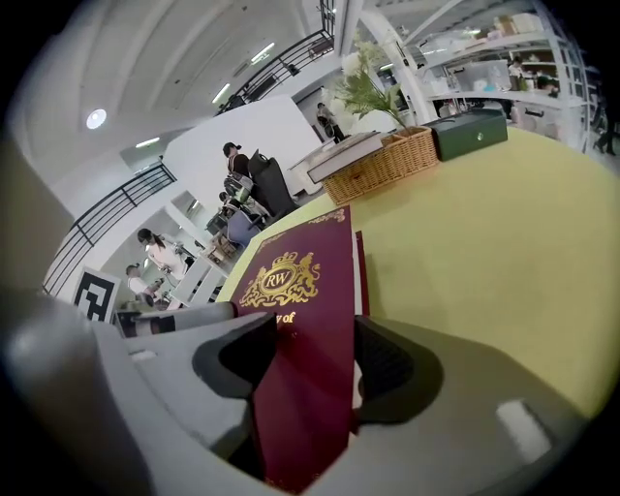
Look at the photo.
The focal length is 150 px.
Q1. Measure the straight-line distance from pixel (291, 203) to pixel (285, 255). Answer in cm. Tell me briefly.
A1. The segment joining pixel (291, 203) and pixel (285, 255) has a length of 118.3 centimetres.

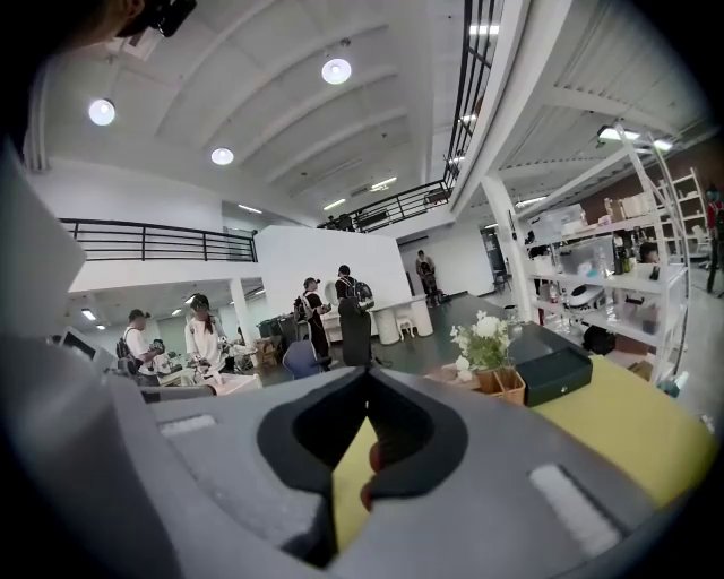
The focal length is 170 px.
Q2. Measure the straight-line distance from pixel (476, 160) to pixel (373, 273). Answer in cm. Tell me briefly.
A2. The segment joining pixel (476, 160) and pixel (373, 273) has a length of 279.7 centimetres.

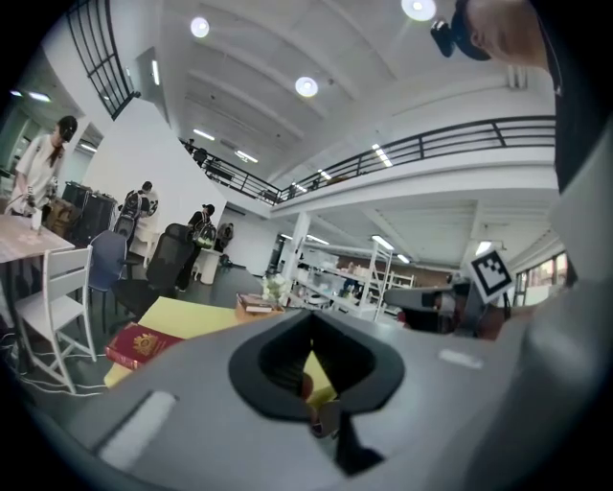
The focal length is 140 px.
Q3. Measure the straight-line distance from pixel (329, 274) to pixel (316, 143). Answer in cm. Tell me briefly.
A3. The segment joining pixel (329, 274) and pixel (316, 143) has a length of 476.8 centimetres.

